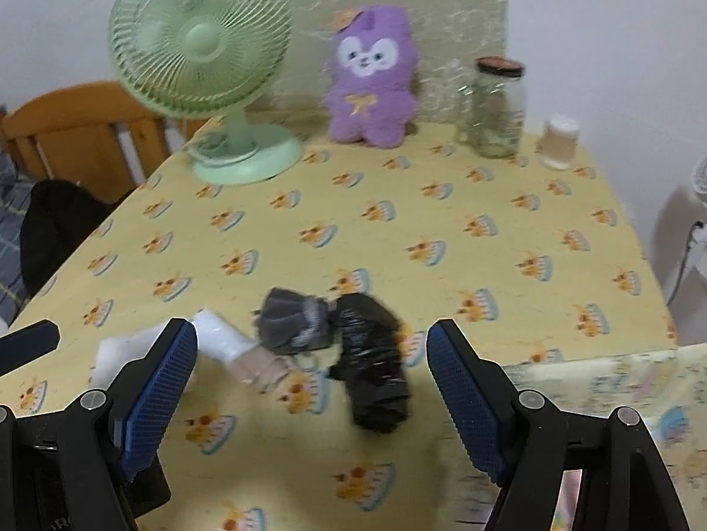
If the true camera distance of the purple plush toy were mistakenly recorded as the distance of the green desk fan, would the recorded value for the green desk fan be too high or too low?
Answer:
Too high
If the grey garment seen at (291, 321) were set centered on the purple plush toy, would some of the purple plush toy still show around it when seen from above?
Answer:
Yes
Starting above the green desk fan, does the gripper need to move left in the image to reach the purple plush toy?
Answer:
No
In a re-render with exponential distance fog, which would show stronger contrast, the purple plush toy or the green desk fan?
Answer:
The green desk fan
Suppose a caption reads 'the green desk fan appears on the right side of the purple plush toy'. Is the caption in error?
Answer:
Yes
